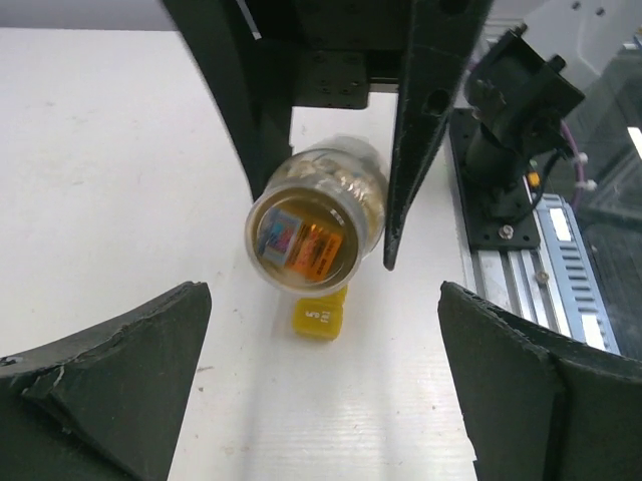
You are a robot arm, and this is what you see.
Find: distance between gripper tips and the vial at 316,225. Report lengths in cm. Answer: Approximately 3 cm.
